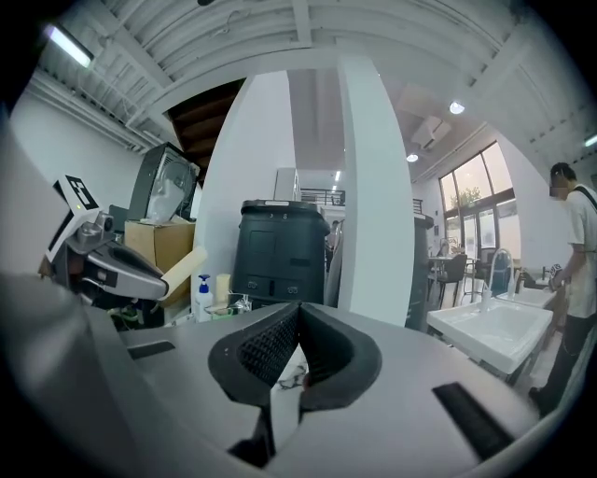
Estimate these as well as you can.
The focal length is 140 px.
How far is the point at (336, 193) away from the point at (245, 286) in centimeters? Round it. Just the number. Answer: 603
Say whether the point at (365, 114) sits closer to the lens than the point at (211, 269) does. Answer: Yes
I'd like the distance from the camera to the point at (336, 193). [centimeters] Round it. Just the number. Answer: 604
